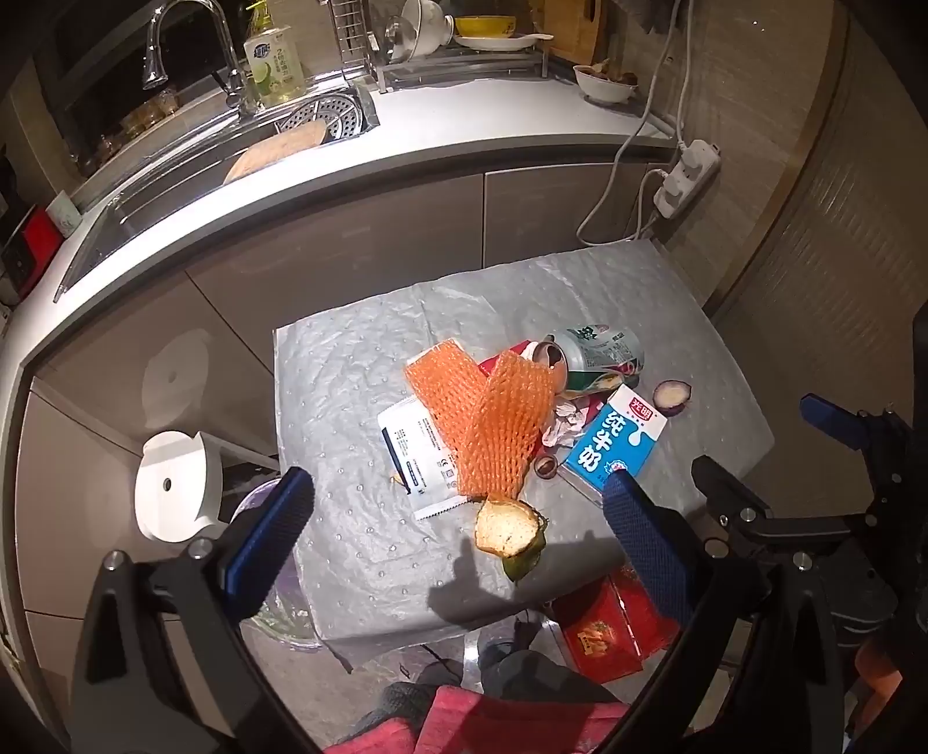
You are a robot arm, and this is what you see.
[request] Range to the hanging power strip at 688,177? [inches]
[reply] 16.2
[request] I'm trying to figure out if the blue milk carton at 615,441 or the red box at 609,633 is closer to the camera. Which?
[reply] blue milk carton
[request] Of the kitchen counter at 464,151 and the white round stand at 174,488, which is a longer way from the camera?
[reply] white round stand
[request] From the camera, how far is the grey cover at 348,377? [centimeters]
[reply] 40.1
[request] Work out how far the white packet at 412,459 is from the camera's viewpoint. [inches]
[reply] 12.8
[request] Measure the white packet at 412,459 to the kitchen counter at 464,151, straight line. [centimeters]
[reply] 37.1
